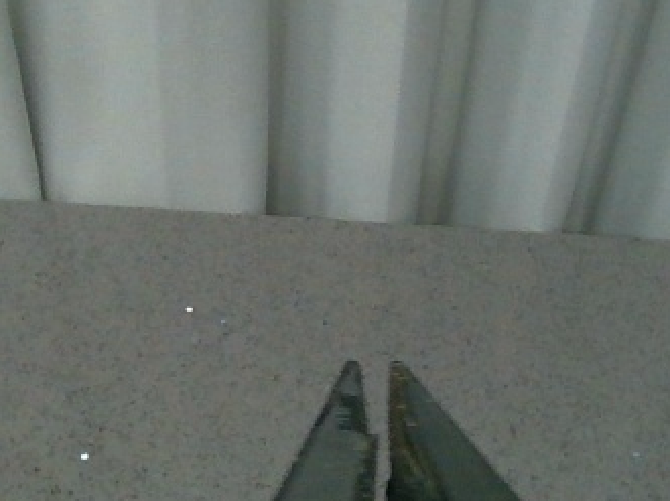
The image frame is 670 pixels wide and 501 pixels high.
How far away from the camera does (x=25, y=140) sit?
1.954 feet

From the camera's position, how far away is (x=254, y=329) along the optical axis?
519mm

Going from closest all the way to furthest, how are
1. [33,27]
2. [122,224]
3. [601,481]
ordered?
[601,481], [33,27], [122,224]

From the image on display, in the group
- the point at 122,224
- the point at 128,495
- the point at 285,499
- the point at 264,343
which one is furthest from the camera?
the point at 122,224

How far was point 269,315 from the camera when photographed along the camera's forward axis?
53.1 cm

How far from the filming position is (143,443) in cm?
43.9

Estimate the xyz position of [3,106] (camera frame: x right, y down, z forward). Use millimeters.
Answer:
(-241, -105, 569)

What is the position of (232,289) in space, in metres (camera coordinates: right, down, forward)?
(-0.070, 0.026, 0.551)

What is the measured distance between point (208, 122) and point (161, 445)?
24.3 cm

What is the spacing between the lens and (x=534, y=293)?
0.568 meters

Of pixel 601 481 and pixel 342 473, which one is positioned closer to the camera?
pixel 342 473

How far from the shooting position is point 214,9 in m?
0.525

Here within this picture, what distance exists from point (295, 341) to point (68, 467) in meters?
0.155

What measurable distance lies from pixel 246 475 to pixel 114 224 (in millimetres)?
256

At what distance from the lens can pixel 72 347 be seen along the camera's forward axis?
49.6 cm

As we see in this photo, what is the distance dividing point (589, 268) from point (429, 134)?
0.499 ft

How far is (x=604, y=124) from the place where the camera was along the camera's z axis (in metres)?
0.616

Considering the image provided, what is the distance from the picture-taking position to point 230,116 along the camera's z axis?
578 millimetres

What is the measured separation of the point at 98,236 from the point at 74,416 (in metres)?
0.177

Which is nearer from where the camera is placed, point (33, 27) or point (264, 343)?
point (264, 343)

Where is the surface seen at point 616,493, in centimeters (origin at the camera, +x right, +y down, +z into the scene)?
(14.4, 12.5, 43.1)

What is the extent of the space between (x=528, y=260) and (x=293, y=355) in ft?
0.665

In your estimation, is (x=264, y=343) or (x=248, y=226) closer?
(x=264, y=343)
